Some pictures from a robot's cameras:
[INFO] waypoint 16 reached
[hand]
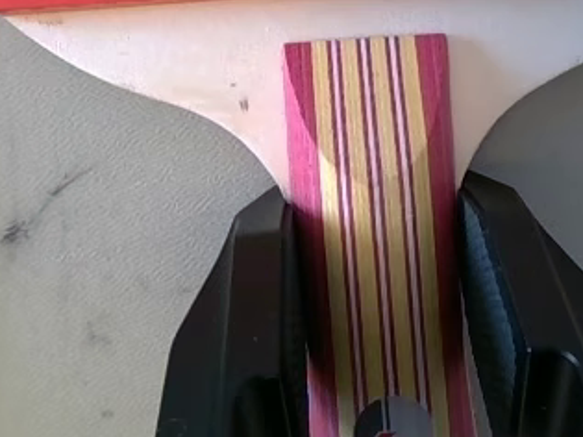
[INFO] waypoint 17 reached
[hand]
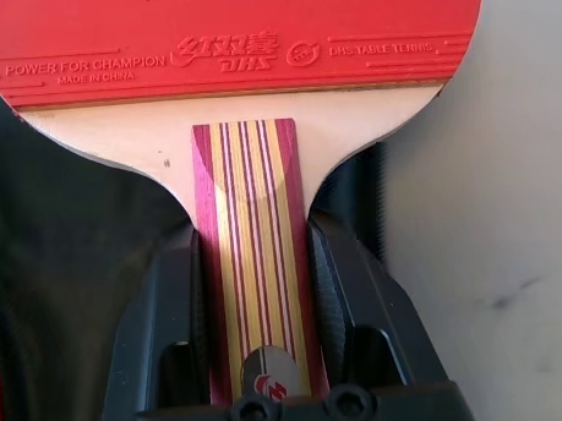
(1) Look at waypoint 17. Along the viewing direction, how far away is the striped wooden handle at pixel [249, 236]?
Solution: 10.6 centimeters
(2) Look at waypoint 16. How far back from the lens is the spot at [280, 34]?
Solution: 10.9 centimeters
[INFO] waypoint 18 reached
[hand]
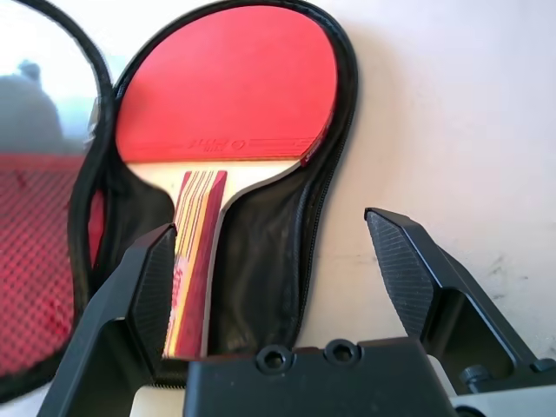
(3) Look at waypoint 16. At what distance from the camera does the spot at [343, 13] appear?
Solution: 10.7 centimeters
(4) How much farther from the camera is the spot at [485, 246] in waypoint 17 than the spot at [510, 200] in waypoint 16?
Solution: 6.3 centimeters
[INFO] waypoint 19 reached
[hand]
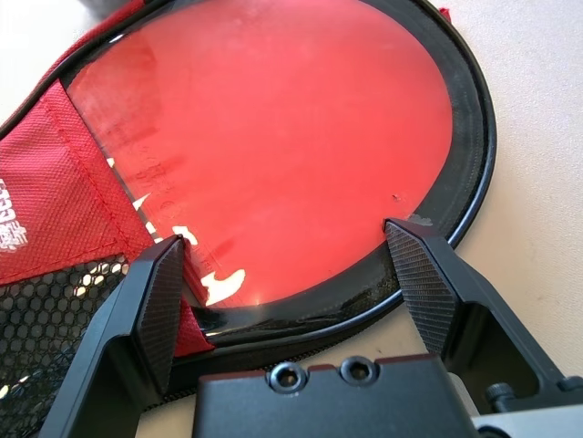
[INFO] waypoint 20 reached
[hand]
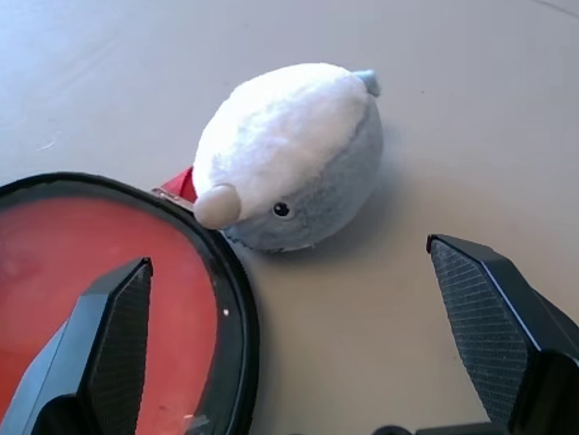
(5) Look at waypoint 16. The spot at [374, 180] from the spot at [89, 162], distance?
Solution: 5.9 centimeters
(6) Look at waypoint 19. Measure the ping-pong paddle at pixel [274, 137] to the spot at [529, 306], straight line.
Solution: 11.2 centimeters
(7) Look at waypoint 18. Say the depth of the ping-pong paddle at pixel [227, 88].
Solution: 22.2 centimeters
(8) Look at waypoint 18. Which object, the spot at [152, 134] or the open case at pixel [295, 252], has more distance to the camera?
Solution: the spot at [152, 134]
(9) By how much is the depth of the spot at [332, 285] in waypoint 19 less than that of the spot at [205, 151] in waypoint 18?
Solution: 8.6 centimeters
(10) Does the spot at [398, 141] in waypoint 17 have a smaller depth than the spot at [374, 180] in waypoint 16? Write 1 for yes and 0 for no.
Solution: 0
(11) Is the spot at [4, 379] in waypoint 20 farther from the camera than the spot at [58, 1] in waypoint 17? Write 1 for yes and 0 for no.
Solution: 1
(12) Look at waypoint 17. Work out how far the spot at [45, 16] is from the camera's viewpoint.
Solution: 10.4 centimeters
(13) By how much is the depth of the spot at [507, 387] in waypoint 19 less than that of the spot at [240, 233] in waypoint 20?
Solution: 15.5 centimeters
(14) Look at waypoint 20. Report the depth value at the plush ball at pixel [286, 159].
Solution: 21.0 centimeters
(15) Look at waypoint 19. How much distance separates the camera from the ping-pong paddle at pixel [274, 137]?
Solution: 14.1 centimeters
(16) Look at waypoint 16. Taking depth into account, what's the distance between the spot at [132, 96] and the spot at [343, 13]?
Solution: 4.8 centimeters
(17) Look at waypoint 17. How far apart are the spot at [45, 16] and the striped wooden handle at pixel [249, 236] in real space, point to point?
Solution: 6.8 centimeters
